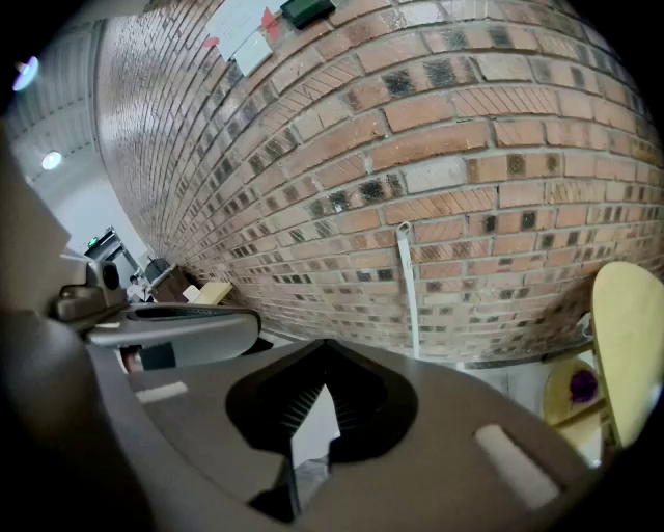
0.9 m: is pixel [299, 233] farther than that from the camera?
no
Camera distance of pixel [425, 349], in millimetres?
631 mm
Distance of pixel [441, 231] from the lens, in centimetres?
30.4 cm
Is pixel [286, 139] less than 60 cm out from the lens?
yes
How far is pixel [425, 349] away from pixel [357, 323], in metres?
0.368 m
